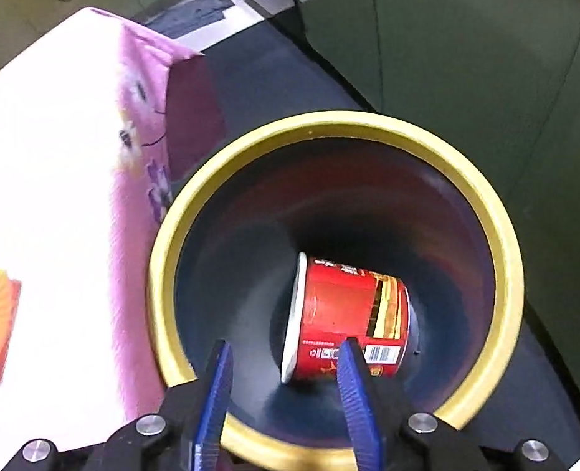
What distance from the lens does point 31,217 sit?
0.249 metres

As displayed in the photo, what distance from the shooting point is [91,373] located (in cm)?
18.8

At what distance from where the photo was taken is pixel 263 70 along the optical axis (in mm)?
1270

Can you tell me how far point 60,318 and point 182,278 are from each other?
0.321ft

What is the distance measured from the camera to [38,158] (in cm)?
27.4

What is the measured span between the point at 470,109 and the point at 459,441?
2.050 feet

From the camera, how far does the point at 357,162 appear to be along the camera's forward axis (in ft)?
0.953

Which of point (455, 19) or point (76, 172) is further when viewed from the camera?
point (455, 19)

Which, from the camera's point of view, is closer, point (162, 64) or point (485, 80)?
point (162, 64)

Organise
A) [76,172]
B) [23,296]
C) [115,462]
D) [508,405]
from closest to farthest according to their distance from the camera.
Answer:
1. [115,462]
2. [23,296]
3. [76,172]
4. [508,405]

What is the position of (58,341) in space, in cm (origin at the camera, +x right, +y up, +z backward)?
(-14.4, -6.3, -20.1)

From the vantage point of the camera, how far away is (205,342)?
0.902ft

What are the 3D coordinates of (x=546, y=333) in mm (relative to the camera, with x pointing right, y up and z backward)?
(570, -206, -694)

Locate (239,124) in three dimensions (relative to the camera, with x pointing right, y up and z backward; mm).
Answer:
(-159, 354, -1188)

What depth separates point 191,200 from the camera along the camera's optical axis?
278mm

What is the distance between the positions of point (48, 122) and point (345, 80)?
0.981 meters

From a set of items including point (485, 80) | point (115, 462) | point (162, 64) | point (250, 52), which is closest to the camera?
point (115, 462)

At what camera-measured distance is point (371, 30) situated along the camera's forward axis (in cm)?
71.6

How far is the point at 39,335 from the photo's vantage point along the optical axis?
20.6 centimetres

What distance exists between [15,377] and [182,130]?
375 millimetres

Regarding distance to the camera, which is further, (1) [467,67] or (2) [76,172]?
(1) [467,67]

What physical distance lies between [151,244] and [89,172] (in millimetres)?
74

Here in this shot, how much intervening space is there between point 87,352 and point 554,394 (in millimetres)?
919
